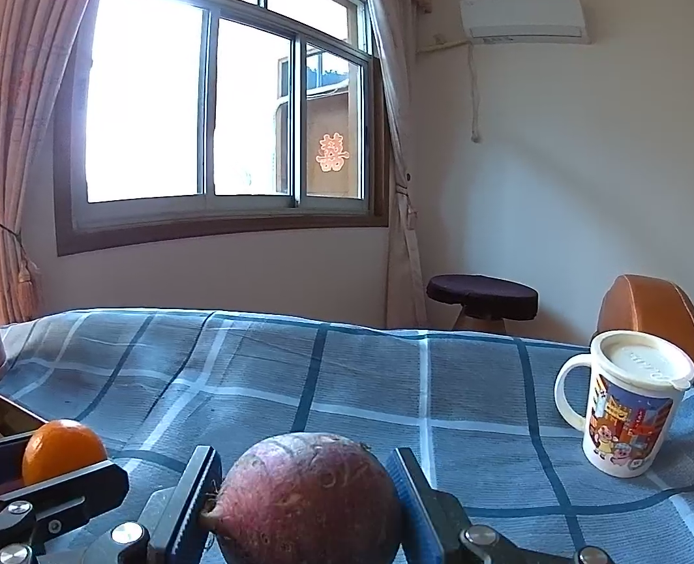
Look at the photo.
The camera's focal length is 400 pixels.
Q1. Tell me the distance from the viewpoint to the point at (387, 154). No need to be exact. Tell me briefly.
A1. Roughly 8 feet.

Q2. Estimate the distance between the camera and the point at (126, 79). No need to be exact. Tell me briefly.
A2. 4 feet or so.

Q3. How far off is the point at (615, 274) from whoever took this picture? No need to be exact. Answer in a sentence.
A3. I'd say 6 feet.

Q4. The point at (417, 93) and the point at (392, 416): which of them is farther from the lens? Tell me briefly.
A4. the point at (417, 93)

Q5. Along the viewing direction, how far away is the point at (361, 272)? No need to be exact. Tell me briefly.
A5. Maybe 7 feet.

Q6. How far from the camera would you say the point at (91, 137) is? No need to be exact. Tell me briefly.
A6. Roughly 4 feet from the viewpoint.

Q7. What's the straight distance from the point at (392, 416) over to the point at (387, 154)? No need to be exact. Answer in a sentence.
A7. My estimate is 7 feet.

Q8. Give me the direct distance from the point at (91, 137) to the point at (615, 274). No need to be exact. Answer in a sentence.
A8. I'd say 8 feet.

